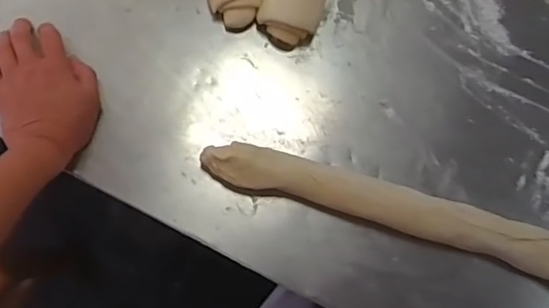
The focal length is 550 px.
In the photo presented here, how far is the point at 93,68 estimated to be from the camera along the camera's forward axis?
1.954ft

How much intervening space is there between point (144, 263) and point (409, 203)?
0.878 meters

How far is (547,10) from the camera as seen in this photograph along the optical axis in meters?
0.666

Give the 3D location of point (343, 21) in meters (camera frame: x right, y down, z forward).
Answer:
(0.080, -0.155, 0.638)

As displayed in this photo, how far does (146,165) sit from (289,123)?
0.158 meters

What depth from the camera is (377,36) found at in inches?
24.83

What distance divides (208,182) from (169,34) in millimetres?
177

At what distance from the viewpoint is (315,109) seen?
0.603 metres

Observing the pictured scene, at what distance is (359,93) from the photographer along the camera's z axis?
24.02 inches

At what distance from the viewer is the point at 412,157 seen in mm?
599

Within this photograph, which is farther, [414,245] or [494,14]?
[494,14]

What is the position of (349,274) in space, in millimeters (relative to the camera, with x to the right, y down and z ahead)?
(74, 118, 558)

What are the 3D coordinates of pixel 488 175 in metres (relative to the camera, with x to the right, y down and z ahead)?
(0.227, 0.022, 0.602)

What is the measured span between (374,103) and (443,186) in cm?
11.4

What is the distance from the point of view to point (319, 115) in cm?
60.2

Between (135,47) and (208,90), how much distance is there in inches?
3.77

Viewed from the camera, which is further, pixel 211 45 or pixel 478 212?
pixel 211 45

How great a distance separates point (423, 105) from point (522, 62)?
4.88 inches

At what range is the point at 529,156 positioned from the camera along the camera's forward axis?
610mm

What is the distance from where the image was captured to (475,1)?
0.654m
